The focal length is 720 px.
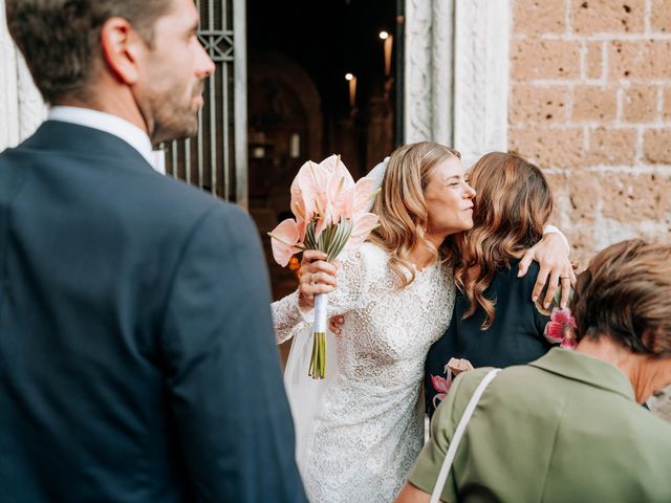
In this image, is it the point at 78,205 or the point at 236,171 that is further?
the point at 236,171

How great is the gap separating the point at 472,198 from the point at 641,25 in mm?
2301

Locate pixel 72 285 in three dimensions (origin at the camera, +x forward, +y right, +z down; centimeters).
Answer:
(97, -36, 5)

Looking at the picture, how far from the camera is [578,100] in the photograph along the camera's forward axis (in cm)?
405

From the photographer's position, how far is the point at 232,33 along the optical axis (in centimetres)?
414

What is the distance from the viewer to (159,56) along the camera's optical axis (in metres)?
1.07

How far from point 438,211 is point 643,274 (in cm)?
106

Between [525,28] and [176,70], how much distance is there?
3.32m

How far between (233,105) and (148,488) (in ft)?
11.3

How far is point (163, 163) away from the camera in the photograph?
414 centimetres

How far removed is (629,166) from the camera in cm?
413

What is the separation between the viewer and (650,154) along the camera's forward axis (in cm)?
414

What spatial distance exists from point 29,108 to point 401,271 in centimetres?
245

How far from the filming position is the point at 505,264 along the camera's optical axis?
2371 mm

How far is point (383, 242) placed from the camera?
8.13 ft

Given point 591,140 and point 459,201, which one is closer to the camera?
point 459,201

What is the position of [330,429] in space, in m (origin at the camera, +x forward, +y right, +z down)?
(2.44, -0.02, 0.61)

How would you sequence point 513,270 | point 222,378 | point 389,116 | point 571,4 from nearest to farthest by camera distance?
point 222,378 < point 513,270 < point 571,4 < point 389,116

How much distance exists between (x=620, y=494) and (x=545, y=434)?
156 mm

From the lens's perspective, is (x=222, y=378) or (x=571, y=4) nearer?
(x=222, y=378)

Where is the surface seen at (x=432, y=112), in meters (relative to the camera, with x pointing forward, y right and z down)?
(4.03, 0.55, -0.78)

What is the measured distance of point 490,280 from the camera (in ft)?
7.70

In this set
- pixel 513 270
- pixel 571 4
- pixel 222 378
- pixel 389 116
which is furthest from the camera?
pixel 389 116
